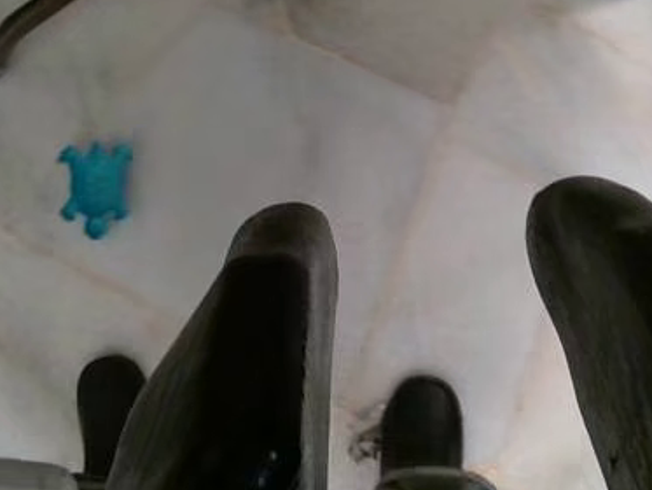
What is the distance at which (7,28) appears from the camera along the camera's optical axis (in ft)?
2.098

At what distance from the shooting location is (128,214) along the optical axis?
68.5cm

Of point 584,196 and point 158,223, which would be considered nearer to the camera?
point 584,196

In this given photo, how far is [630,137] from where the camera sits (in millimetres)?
636

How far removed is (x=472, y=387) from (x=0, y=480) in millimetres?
396

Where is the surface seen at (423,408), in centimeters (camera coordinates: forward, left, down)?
(62.8, -8.6, 14.3)

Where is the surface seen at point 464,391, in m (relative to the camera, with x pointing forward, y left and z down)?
(0.643, -0.124, 0.131)

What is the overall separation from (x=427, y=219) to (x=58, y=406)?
390mm

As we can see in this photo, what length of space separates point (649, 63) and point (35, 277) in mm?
615

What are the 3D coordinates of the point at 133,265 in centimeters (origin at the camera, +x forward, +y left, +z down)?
(68.3, 18.2, 1.9)

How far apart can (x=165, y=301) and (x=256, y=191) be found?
0.134m

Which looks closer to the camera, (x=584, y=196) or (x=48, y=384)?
(x=584, y=196)

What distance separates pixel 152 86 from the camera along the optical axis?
68.9 cm

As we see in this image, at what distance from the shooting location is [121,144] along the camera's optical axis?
27.12 inches

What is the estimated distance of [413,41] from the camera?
660mm

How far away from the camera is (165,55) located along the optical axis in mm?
689

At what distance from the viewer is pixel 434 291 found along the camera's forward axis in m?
0.649

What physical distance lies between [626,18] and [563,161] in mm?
148

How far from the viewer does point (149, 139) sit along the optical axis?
686 mm

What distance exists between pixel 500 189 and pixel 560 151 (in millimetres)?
65

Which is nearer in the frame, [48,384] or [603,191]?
[603,191]
